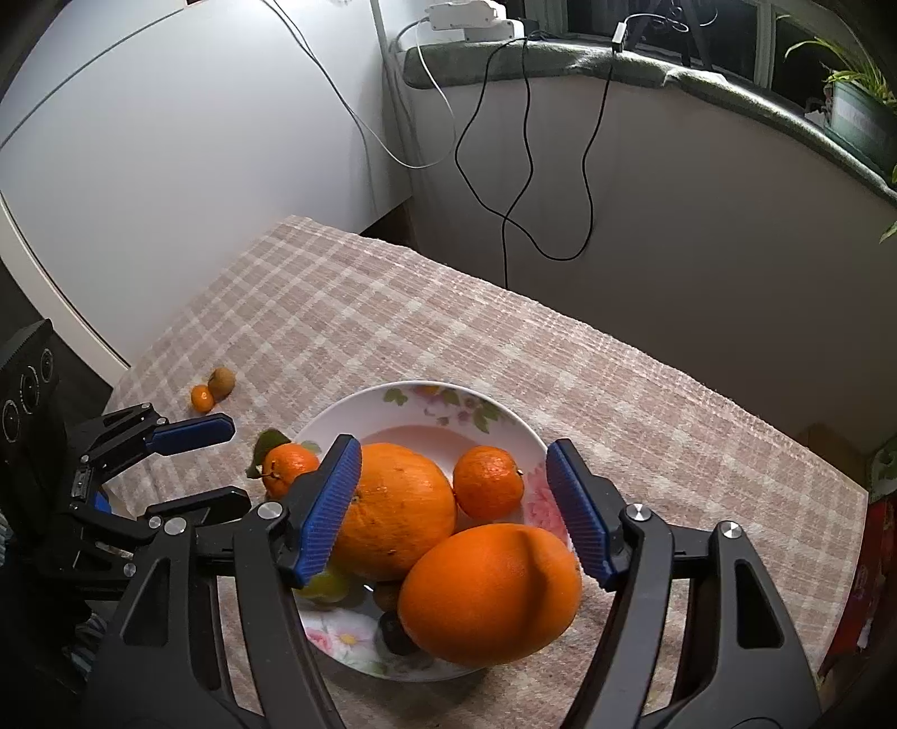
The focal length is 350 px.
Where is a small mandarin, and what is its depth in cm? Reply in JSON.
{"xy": [488, 483], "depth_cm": 15.4}
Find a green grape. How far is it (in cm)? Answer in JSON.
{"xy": [331, 584], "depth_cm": 14.0}
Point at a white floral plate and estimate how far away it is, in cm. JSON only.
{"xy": [415, 407], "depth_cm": 21.5}
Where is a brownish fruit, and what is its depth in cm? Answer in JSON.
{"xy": [221, 383], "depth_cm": 26.5}
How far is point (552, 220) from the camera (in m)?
0.52
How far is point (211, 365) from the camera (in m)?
0.30
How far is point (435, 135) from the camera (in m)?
0.52
